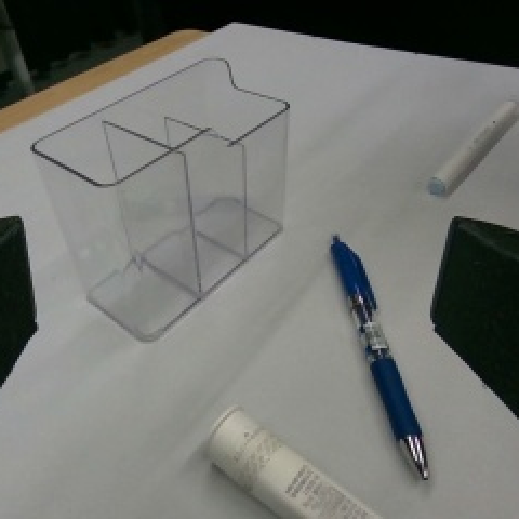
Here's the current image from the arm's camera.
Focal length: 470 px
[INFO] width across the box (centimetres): 13.3
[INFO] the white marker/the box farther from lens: white marker
